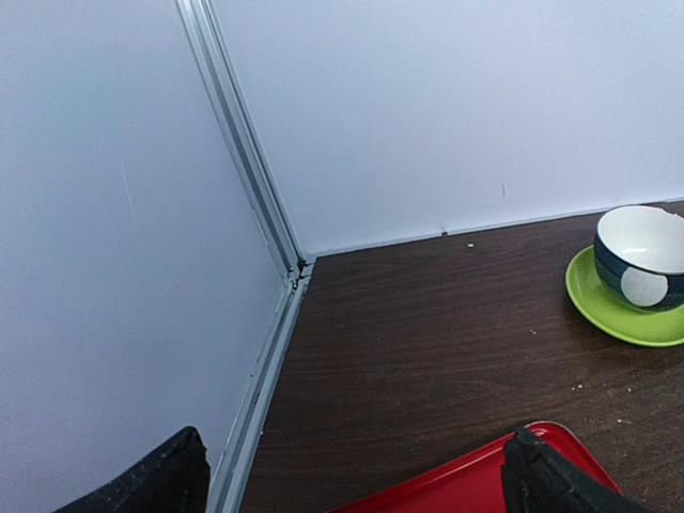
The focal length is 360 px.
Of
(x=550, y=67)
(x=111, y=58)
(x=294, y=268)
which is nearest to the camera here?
(x=111, y=58)

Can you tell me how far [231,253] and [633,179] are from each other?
0.554 metres

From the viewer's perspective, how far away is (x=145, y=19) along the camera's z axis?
26.9 centimetres

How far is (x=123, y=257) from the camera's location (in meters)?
0.236

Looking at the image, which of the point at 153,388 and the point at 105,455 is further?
the point at 153,388

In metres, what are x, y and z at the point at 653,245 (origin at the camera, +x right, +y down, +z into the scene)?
(0.299, -0.022, 0.268)

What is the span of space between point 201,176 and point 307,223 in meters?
0.182

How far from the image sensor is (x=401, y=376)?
0.288m

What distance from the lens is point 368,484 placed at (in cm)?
21.5

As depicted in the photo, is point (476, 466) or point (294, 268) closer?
point (476, 466)

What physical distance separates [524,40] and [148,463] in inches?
19.18

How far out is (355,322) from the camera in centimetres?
36.2

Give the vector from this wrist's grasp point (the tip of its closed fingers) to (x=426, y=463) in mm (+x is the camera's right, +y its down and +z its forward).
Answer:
(51, 80, 124)

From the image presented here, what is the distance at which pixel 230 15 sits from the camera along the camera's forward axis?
35.7cm

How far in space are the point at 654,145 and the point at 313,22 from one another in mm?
490

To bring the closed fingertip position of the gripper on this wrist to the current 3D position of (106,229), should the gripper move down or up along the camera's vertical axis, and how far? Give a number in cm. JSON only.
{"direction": "up", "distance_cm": 8.1}

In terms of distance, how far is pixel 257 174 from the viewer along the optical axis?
0.454 meters

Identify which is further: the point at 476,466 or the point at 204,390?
the point at 204,390

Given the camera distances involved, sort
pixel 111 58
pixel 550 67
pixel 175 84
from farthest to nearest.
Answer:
pixel 550 67 > pixel 175 84 > pixel 111 58

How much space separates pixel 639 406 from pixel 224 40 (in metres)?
0.568

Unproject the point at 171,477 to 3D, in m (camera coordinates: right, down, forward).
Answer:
(-0.045, 0.053, 0.072)

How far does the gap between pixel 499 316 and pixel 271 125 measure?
0.354 m

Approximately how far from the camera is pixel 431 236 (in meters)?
0.488

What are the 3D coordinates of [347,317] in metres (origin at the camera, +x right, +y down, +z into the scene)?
(-0.003, 0.052, 0.371)

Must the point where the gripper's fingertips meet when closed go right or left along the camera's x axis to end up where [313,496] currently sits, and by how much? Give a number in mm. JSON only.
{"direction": "left", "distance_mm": 27}

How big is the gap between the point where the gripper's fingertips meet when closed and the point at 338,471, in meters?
0.164

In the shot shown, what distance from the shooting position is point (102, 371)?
0.195 m
